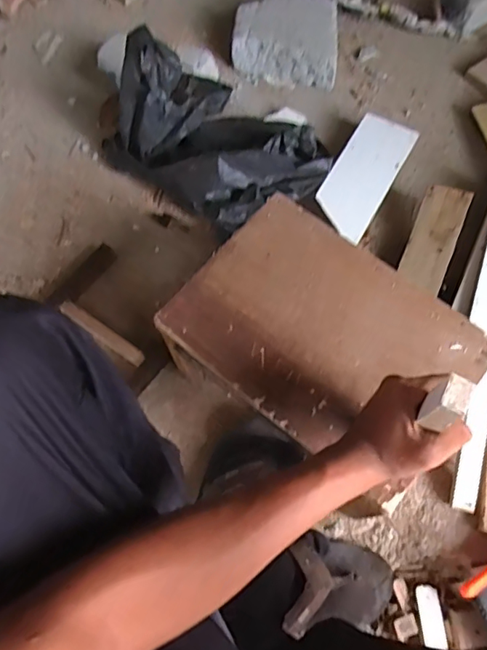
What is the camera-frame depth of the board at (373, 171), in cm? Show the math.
Edges: (402, 125), (338, 233)
Real span across the line of sight ≈ 21.4 cm
Span in the image = √((402 - 338)² + (233 - 125)²) = 126 px
Focal length ≈ 520 px
Distance = focal length × real span / span in the image = 520 × 21.4 / 126 = 88.3 cm
